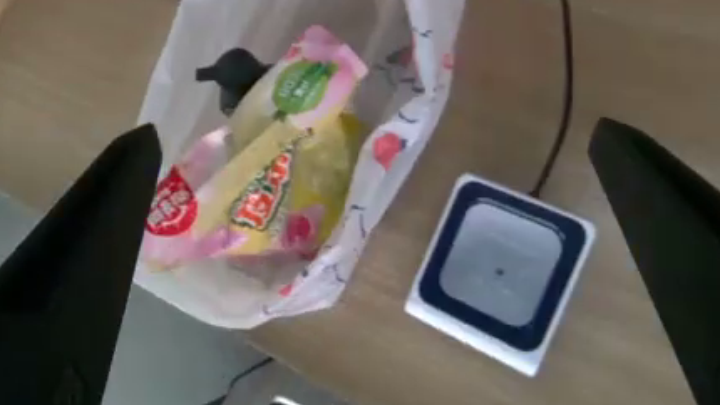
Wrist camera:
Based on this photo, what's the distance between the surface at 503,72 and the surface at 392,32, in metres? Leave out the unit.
0.098

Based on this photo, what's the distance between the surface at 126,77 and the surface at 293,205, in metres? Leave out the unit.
0.292

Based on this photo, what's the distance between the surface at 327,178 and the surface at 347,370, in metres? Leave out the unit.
0.155

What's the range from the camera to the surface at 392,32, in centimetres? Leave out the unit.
45.8

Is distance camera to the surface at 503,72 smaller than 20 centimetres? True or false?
false

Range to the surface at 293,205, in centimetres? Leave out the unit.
38.4

